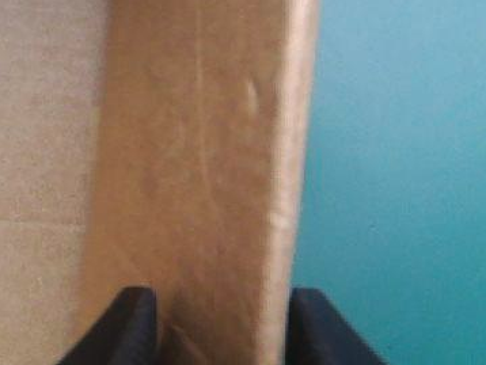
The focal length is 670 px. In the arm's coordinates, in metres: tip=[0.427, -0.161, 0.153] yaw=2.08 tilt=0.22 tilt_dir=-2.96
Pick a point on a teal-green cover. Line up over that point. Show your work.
Teal-green cover: at (467, 232)
Spot straight below the gripper: (221, 335)
Error right in the image ≈ 0.078 m
Error up in the image ≈ 0.000 m
Image right, in the arm's axes = (cos(yaw), sin(yaw)) = (cos(2.08), sin(2.08)) = (-0.487, 0.873)
Image up, in the arm's axes = (-sin(yaw), cos(yaw)) = (-0.873, -0.487)
Move = error right * image right + error up * image up = 0.078 * (-0.487, 0.873) + 0.000 * (-0.873, -0.487) = (-0.038, 0.068) m
Goal = tip + move = (0.427, -0.161) + (-0.038, 0.068) = (0.389, -0.093) m
Length of the move = sqrt((-0.038)^2 + 0.068^2) = 0.078 m
Lined up already (within 0.02 m)? 0.078 >= 0.02, so no
